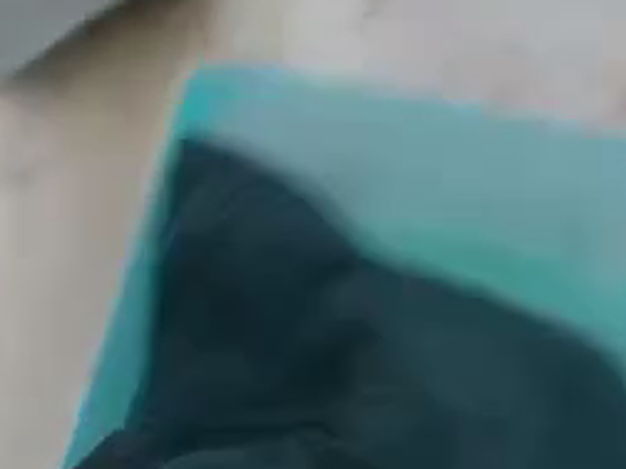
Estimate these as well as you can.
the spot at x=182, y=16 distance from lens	40.6 centimeters.
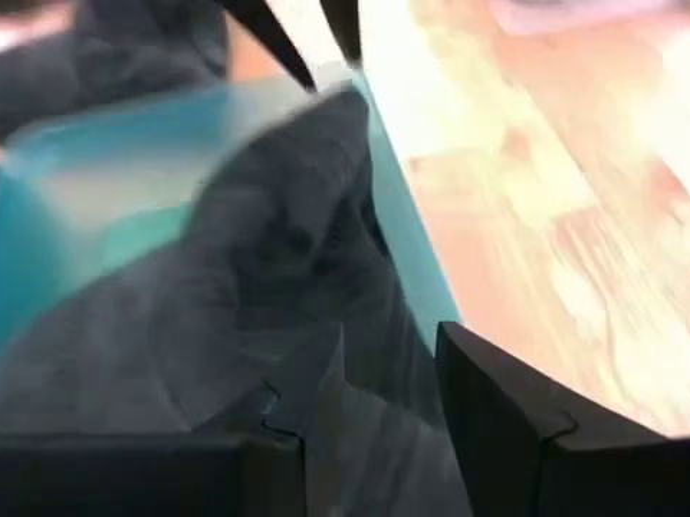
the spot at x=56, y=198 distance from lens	25.1 centimeters.
